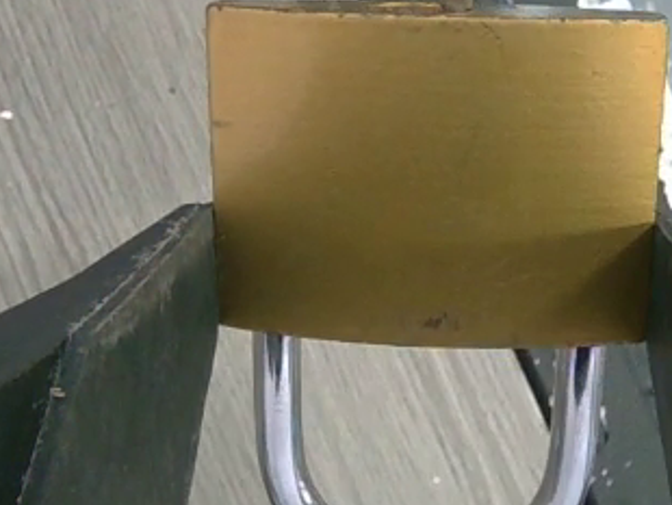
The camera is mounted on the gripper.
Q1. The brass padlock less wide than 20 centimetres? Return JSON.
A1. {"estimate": true}

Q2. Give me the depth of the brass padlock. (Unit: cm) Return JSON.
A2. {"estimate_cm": 13.2}

